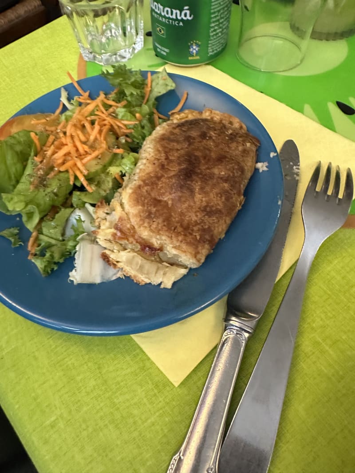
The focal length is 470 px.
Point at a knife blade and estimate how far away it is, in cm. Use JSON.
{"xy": [271, 260], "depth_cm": 27.8}
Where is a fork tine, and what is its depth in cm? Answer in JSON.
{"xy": [326, 179], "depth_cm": 30.1}
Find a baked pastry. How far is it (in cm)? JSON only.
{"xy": [178, 197], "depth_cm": 26.6}
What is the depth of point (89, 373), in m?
0.257
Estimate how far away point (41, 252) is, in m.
0.269
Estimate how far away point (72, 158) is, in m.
0.289
